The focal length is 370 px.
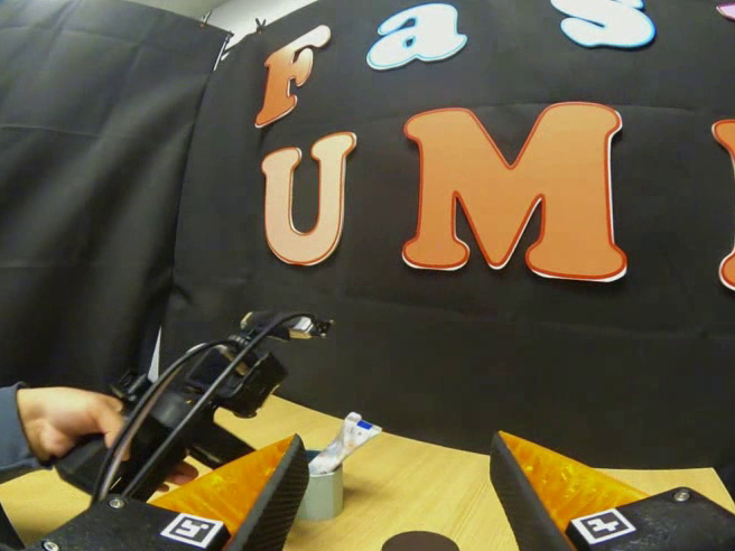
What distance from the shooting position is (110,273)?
2.556 feet

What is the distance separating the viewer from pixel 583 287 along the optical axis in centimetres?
43.5

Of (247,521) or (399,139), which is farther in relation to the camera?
(399,139)

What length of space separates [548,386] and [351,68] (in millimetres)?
815

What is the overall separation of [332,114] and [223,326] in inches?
25.55

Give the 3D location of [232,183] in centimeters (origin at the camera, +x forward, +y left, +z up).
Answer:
(90.2, 37.1, 28.6)

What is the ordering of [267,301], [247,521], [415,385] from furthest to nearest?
[267,301]
[415,385]
[247,521]

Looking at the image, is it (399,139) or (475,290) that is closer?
(475,290)

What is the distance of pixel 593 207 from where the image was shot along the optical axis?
0.413 m

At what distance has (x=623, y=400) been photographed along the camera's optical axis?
0.401 metres

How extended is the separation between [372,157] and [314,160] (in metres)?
0.160

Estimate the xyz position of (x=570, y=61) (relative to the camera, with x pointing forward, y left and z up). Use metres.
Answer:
(0.409, -0.318, 0.403)

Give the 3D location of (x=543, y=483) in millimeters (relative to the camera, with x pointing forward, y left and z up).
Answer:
(89, -57, -78)

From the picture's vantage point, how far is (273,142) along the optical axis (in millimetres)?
823

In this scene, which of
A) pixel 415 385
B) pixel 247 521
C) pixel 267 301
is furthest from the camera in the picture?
pixel 267 301

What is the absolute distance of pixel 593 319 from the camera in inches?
16.91

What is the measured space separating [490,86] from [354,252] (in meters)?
0.424

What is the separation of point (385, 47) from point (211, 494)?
0.841m

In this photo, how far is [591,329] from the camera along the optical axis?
43.2cm

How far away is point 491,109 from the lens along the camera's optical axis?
0.499m

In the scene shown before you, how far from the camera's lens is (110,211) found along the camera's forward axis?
76.5 centimetres

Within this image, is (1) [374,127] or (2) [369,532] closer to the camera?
(2) [369,532]

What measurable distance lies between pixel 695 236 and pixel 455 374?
45.5 cm
